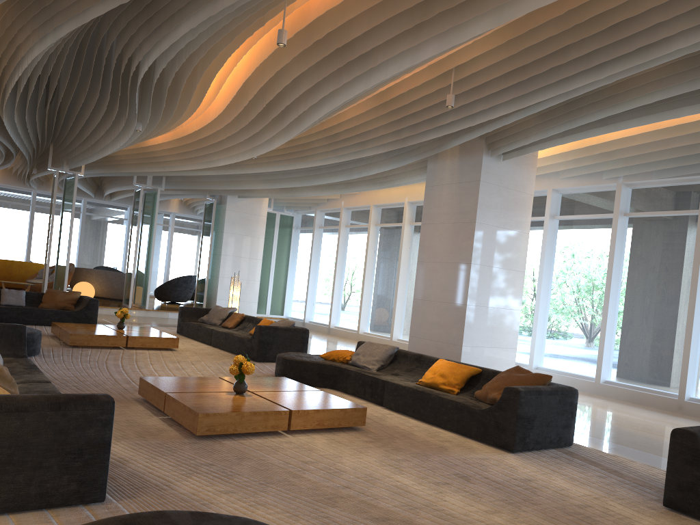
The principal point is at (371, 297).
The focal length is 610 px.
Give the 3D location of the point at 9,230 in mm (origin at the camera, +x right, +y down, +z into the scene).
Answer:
(-12154, -2271, 20405)

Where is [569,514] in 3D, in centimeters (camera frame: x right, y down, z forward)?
(127, 139, 388)

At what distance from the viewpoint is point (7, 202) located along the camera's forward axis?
20243mm

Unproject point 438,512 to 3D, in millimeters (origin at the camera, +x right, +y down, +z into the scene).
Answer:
(407, 1296, 3656)

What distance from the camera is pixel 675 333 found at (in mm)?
9233

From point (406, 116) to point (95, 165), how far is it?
979 cm

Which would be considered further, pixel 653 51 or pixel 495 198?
pixel 495 198

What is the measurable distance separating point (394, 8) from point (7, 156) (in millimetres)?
14009

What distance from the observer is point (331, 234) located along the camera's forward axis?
56.7ft

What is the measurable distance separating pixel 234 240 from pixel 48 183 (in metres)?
8.22

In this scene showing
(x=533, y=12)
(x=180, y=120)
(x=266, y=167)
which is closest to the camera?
(x=533, y=12)

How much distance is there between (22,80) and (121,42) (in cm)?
247

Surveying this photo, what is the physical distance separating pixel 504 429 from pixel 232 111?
23.3 feet

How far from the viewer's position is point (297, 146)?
1126cm

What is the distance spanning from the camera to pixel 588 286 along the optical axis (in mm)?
10489

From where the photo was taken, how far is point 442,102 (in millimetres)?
7774

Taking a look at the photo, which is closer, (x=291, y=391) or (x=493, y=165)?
(x=291, y=391)

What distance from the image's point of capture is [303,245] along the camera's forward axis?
18565 millimetres

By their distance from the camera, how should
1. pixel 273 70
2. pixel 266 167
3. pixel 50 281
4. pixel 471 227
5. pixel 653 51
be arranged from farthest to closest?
pixel 50 281
pixel 266 167
pixel 471 227
pixel 273 70
pixel 653 51

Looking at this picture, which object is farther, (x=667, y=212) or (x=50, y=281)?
(x=50, y=281)

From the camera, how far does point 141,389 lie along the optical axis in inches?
230

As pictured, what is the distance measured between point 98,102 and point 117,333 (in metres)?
4.38

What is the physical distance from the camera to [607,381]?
998 cm
